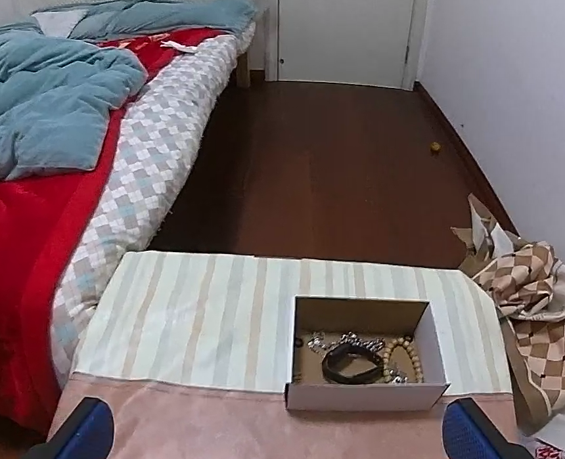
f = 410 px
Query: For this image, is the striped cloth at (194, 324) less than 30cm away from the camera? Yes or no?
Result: no
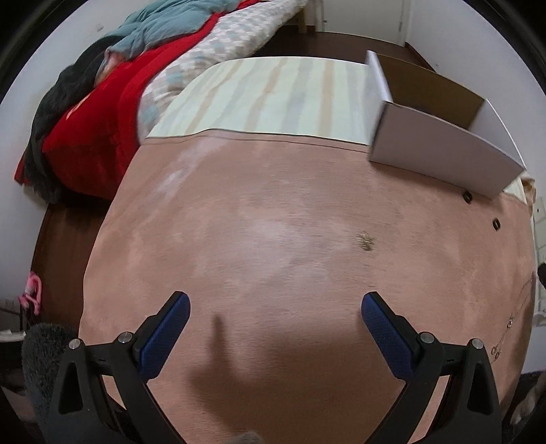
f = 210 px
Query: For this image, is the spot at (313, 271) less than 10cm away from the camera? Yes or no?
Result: no
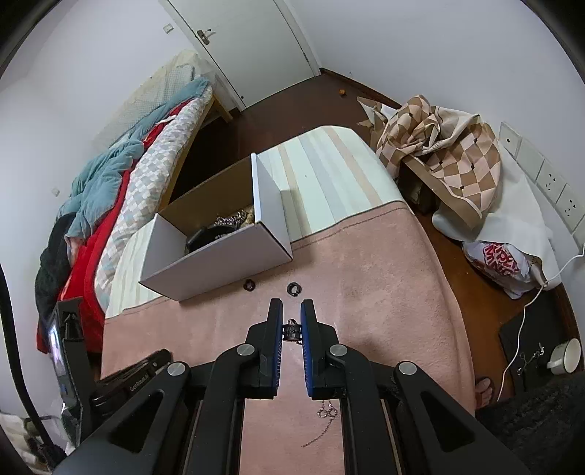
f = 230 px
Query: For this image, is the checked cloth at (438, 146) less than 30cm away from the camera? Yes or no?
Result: no
